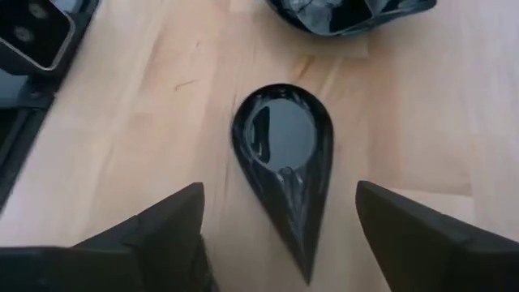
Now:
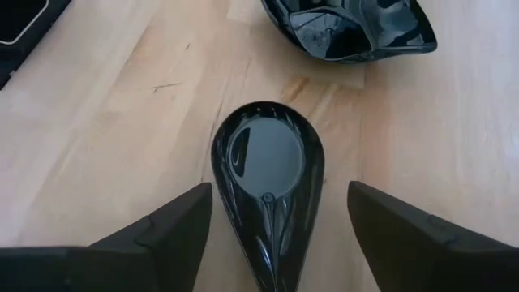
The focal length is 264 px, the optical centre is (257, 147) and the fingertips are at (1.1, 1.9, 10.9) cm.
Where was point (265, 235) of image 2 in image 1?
[287, 207]
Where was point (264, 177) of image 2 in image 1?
[281, 152]
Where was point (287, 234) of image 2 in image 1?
[305, 207]
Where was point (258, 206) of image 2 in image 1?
[277, 179]
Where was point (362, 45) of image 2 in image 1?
[362, 14]
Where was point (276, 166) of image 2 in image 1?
[290, 140]
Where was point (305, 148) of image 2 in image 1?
[315, 122]
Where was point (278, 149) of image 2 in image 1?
[291, 125]
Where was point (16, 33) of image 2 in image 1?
[51, 59]
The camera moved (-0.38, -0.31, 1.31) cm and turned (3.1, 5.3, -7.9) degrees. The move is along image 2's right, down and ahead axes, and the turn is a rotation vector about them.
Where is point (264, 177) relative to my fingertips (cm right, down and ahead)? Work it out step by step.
In image 1: (281, 152)
Lens distortion: small
Without the rotation = (281, 152) rotated by (-3.1, -5.3, 7.9) degrees = (255, 168)
Disparity in x = 255 - 264 = -9 px, too small to triangulate
Depth by eye: about 10.8 cm
Right of the camera = (x - centre x) * depth / focal length = (264 - 257) * 10.8 / 264 = 0.3 cm
Down from the camera = (y - centre y) * depth / focal length = (177 - 147) * 10.8 / 264 = 1.2 cm
Offset = (right, down, depth) - fingertips = (0.3, 1.2, 10.8) - (1.1, 1.9, 10.9) = (-0.8, -0.7, -0.1) cm
Would the fingertips close on that exact spot? yes
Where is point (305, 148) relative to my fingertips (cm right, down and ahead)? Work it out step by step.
In image 1: (315, 122)
Lens distortion: small
Without the rotation = (315, 122) rotated by (-3.1, -5.3, 7.9) degrees = (292, 143)
Disparity in x = 292 - 305 = -13 px
Pixels from centre = 292 - 257 = 35 px
Depth = (focal length * move right - pixels from centre * move ahead) / disparity = (264 * (-0.38) - 35 * 1.31) / (-13) = (-100.32 - 45.85) / (-13) = -146.17 / (-13) = 11.2 cm
Right of the camera = (x - centre x) * depth / focal length = (305 - 257) * 11.2 / 264 = 2.0 cm
Down from the camera = (y - centre y) * depth / focal length = (148 - 147) * 11.2 / 264 = 0.0 cm
Offset = (right, down, depth) - fingertips = (2.0, 0.0, 11.2) - (1.1, 1.9, 10.9) = (0.9, -1.9, 0.3) cm
Would the fingertips close on that exact spot? maybe
